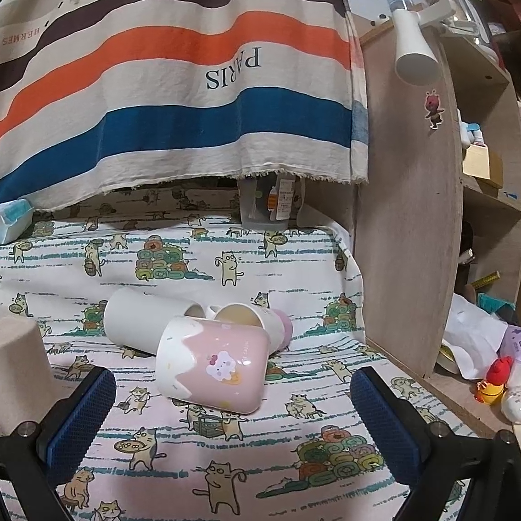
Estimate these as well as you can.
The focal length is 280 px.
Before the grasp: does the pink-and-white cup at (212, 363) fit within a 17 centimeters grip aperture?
Yes

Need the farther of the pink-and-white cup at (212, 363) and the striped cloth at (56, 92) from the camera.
The striped cloth

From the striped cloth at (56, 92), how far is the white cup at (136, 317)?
39.1 centimeters

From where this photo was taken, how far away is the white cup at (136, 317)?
32.5 centimeters

